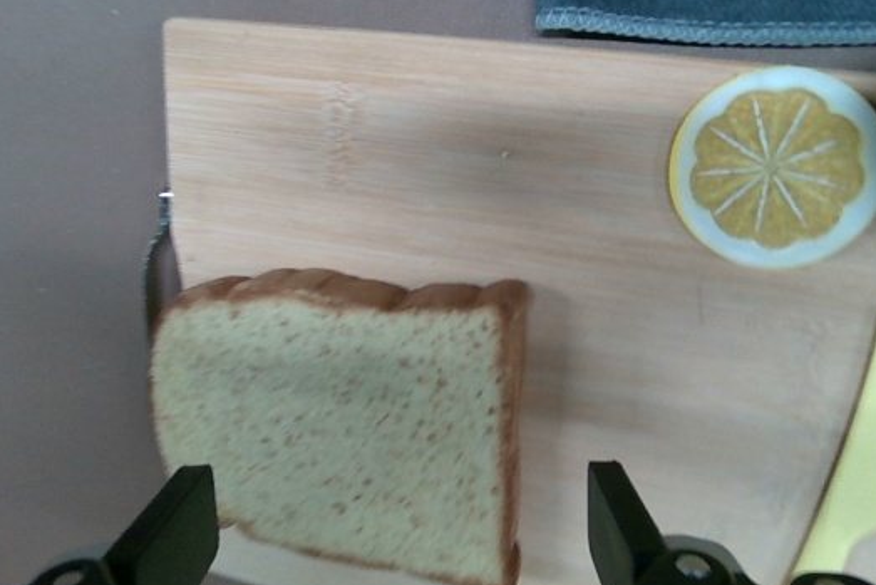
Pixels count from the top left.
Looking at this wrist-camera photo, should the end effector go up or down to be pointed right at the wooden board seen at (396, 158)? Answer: Up.
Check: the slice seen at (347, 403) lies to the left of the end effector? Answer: Yes.
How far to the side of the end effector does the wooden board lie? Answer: Left by 0.005 m.
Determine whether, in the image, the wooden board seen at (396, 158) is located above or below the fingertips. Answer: Above.
